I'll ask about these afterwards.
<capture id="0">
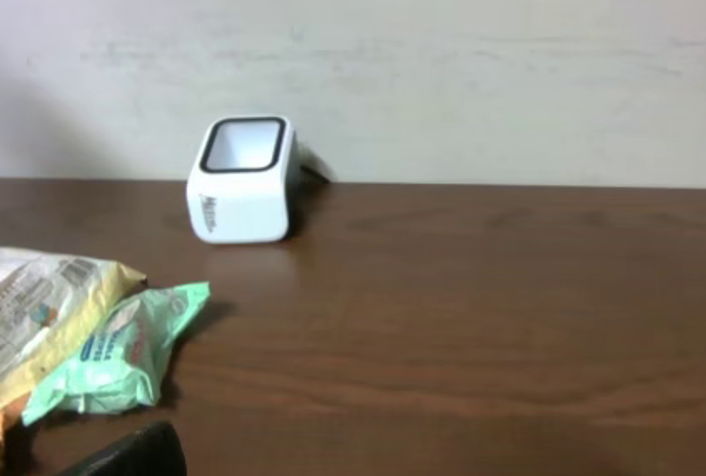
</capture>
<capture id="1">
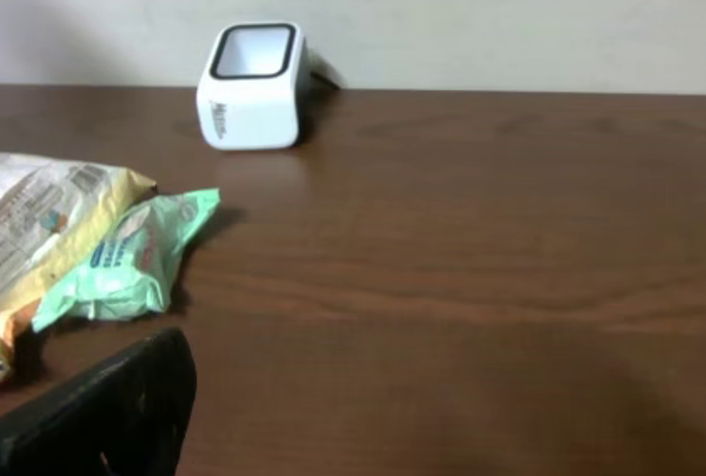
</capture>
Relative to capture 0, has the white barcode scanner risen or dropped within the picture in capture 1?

risen

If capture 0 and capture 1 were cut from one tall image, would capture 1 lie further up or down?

down

